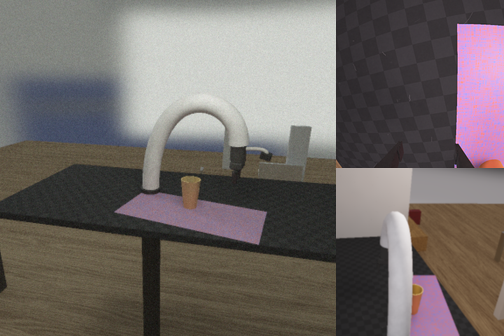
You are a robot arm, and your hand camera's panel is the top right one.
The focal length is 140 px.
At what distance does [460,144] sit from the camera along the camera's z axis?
234mm

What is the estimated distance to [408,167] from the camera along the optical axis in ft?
0.915

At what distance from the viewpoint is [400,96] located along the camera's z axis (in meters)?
0.228

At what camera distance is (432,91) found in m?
0.215

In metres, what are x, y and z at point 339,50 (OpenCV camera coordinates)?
(-0.155, -0.059, 0.230)

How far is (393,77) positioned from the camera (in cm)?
22.1

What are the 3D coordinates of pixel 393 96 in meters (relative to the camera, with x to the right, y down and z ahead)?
(-0.045, 0.022, 0.231)

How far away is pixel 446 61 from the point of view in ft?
0.648

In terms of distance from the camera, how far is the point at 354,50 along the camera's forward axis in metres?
0.223

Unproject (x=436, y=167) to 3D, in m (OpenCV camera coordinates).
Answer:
(0.030, 0.181, 0.263)

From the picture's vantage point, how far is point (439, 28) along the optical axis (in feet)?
0.611

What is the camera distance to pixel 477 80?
7.71 inches
